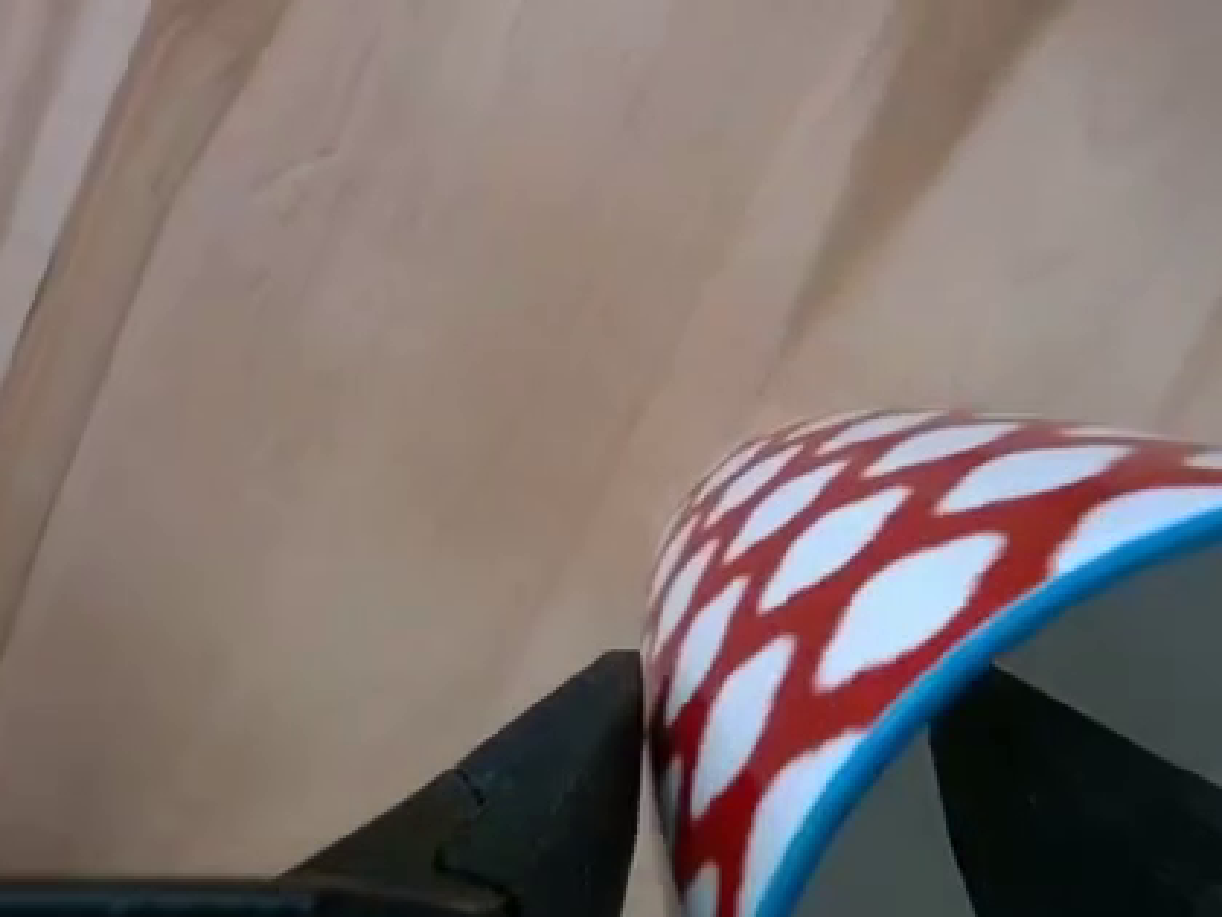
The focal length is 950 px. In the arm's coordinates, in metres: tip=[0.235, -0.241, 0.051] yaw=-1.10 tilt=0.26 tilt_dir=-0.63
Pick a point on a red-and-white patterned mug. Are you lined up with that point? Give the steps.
Red-and-white patterned mug: at (1063, 583)
Spot straight below the gripper: (695, 564)
Gap right in the picture ~ 0.005 m
Gap up in the picture ~ 0.025 m (measured parallel to the ground, though from here the point appears below the landing spot)
Picture right, in the arm's axes = (cos(yaw), sin(yaw)) = (cos(-1.10), sin(-1.10)) = (0.454, -0.891)
Picture up, in the arm's axes = (-sin(yaw), cos(yaw)) = (0.891, 0.454)
Move = gap right * picture right + gap up * picture up = 0.005 * (0.454, -0.891) + 0.025 * (0.891, 0.454) = (0.025, 0.007) m
Target = tip + move = (0.235, -0.241) + (0.025, 0.007) = (0.260, -0.234) m
Distance to move = sqrt(0.025**2 + 0.007**2) = 0.026 m
Lined up (within 0.02 m)? 0.026 >= 0.02, so no
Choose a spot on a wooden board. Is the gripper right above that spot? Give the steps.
Wooden board: at (498, 243)
Spot straight below the gripper: (695, 564)
Gap right in the picture ~ -0.030 m
Gap up in the picture ~ 0.055 m
Picture right, in the arm's axes = (cos(yaw), sin(yaw)) = (cos(-1.10), sin(-1.10)) = (0.454, -0.891)
Picture up, in the arm's axes = (-sin(yaw), cos(yaw)) = (0.891, 0.454)
Move = gap right * picture right + gap up * picture up = -0.030 * (0.454, -0.891) + 0.055 * (0.891, 0.454) = (0.035, 0.052) m
Target = tip + move = (0.235, -0.241) + (0.035, 0.052) = (0.270, -0.189) m
Distance to move = sqrt(0.035**2 + 0.052**2) = 0.063 m
Lined up (within 0.02 m)? 0.063 >= 0.02, so no
